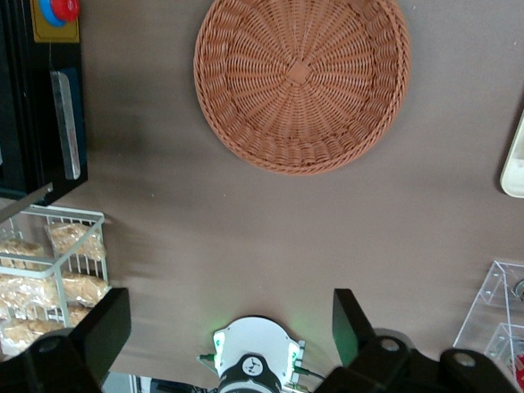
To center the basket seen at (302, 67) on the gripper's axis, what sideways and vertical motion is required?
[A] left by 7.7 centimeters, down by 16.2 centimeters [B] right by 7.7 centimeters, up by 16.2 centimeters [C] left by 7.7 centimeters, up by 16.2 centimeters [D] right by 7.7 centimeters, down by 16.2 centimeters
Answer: [B]
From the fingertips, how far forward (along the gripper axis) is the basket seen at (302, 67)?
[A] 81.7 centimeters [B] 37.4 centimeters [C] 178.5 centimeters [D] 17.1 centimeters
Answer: [B]
